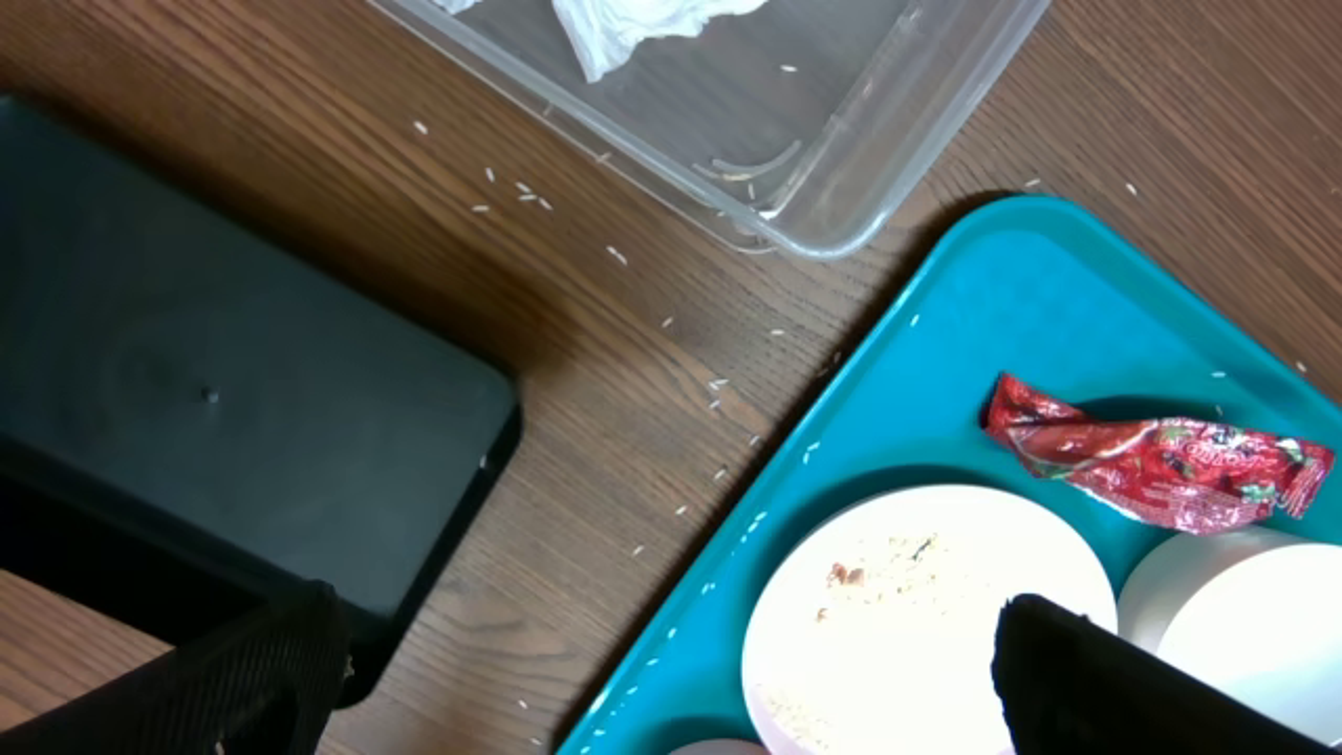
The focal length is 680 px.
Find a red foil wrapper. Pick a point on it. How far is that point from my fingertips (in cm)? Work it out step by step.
Where the fingertips would meet: at (667, 620), depth ≈ 9.5 cm
Red foil wrapper: at (1196, 475), depth ≈ 30.0 cm
Ahead = object depth - fingertip depth = 30.0 - 9.5 = 20.5 cm
Right of the fingertips ≈ 23.4 cm
Down from the fingertips ≈ 0.9 cm
Distance = √(ahead² + right² + down²) = √(20.5² + 23.4² + 0.9²) = 31.1 cm
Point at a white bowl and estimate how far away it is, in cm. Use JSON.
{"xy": [883, 659], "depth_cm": 34.9}
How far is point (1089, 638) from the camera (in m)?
0.077
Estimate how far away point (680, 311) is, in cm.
31.3
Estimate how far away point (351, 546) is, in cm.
33.2
